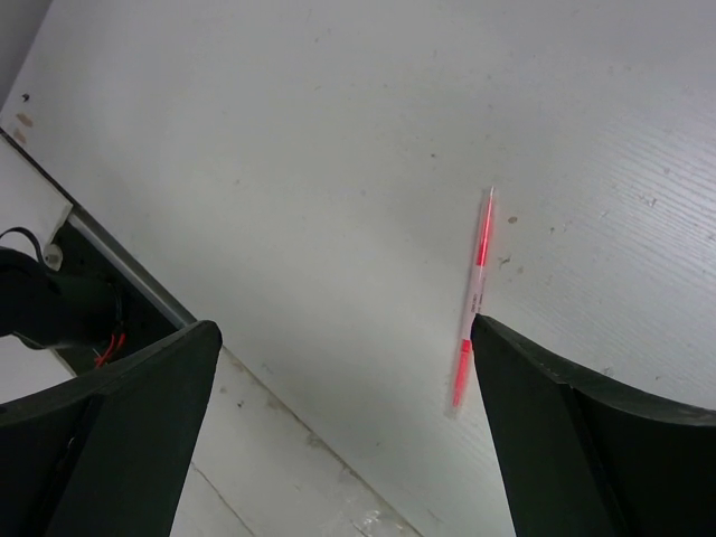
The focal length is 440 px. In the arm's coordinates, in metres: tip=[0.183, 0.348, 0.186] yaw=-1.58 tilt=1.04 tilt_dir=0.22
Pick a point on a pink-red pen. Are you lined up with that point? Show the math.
Pink-red pen: at (473, 302)
Spot straight below the gripper: (441, 327)
Gap right in the image ≈ 0.022 m
Gap up in the image ≈ 0.016 m
Image right, in the arm's axes = (cos(yaw), sin(yaw)) = (cos(-1.58), sin(-1.58)) = (-0.009, -1.000)
Image up, in the arm's axes = (-sin(yaw), cos(yaw)) = (1.000, -0.009)
Move = gap right * image right + gap up * image up = 0.022 * (-0.009, -1.000) + 0.016 * (1.000, -0.009) = (0.016, -0.022) m
New position = tip + move = (0.183, 0.348) + (0.016, -0.022) = (0.199, 0.326) m
Length of the move = sqrt(0.016^2 + (-0.022)^2) = 0.027 m
Lined up (within 0.02 m)? 0.027 >= 0.02, so no
